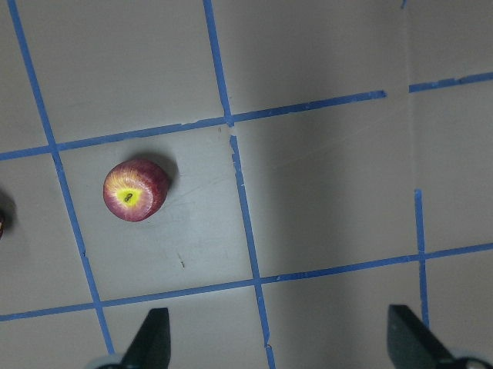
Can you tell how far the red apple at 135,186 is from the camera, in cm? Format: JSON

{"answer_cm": 43}

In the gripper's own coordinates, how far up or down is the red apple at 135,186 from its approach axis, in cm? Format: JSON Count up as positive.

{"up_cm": 3}

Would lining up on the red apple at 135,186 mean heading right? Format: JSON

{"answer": false}

